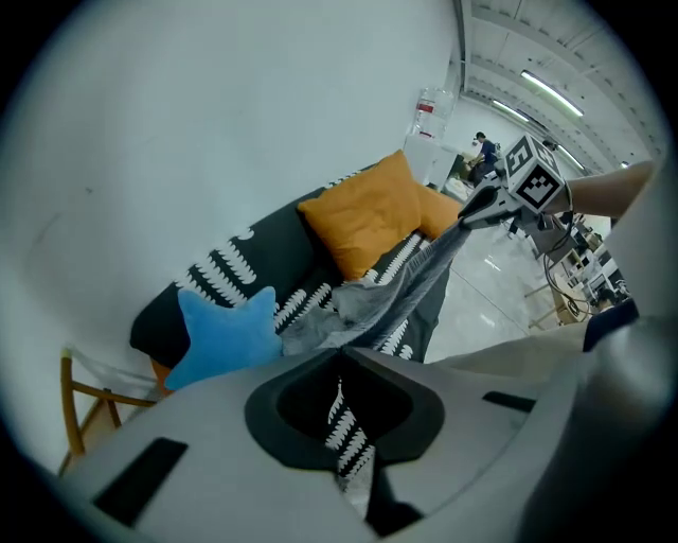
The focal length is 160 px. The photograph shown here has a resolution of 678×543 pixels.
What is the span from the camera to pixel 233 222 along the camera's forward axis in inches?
15.75

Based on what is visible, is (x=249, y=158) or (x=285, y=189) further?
(x=285, y=189)

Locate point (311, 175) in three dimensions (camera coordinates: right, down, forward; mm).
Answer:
(-98, -364, 554)

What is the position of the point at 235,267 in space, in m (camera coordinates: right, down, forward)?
(-0.302, -0.009, 0.428)

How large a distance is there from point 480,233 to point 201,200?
9.687ft

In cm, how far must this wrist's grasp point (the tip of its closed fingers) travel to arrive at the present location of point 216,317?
41.7

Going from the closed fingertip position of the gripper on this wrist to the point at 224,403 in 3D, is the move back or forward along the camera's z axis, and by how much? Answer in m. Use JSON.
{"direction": "back", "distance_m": 0.069}

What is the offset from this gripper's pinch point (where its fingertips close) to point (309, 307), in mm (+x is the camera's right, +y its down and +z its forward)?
(-118, 90, 506)

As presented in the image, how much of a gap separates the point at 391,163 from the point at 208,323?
2.881 ft

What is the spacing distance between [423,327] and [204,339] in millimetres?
761

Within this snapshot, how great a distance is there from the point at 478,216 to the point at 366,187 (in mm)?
431

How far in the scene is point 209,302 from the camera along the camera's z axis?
0.36 metres

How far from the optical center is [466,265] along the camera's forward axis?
150.9cm

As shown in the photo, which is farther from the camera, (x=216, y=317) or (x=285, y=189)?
(x=285, y=189)

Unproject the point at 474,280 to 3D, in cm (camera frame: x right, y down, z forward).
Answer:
(147.1, 10.6, 142.1)

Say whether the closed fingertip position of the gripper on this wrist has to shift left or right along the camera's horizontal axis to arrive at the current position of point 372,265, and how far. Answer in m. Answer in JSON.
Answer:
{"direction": "right", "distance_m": 0.151}

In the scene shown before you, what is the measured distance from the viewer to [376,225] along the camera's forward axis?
0.65 m

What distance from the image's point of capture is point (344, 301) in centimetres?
63.1

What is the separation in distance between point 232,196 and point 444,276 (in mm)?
999

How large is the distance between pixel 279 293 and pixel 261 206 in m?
0.32

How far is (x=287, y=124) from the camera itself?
0.35 m

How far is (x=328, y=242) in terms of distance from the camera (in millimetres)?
602

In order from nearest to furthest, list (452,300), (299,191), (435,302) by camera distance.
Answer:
1. (299,191)
2. (435,302)
3. (452,300)

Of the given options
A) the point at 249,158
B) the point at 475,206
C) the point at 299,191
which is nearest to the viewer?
the point at 475,206

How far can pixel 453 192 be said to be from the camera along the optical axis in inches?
83.08

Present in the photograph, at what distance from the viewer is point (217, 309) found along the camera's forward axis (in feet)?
1.21

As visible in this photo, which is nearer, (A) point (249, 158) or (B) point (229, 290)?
(A) point (249, 158)
